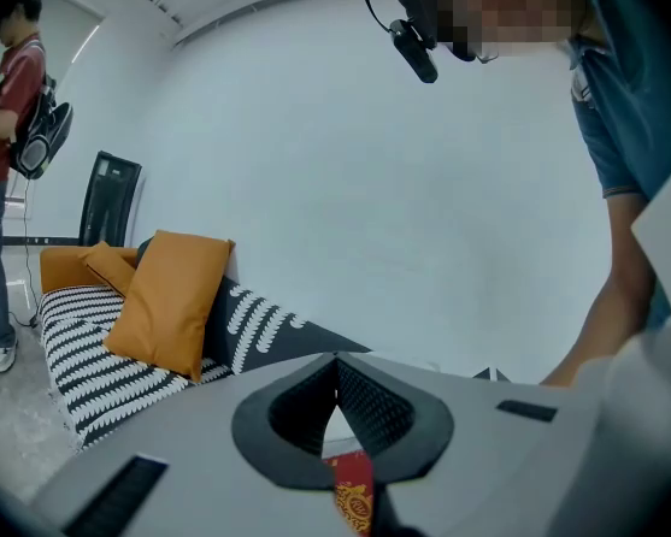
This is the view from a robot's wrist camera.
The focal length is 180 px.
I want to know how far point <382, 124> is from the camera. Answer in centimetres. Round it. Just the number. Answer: 50
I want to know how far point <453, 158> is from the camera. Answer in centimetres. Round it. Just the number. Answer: 44
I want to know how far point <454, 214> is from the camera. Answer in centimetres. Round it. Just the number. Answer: 46
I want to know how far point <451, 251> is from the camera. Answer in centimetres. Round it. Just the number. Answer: 48
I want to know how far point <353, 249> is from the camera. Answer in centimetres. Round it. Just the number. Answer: 57
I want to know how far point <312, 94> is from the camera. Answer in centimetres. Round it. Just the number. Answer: 57
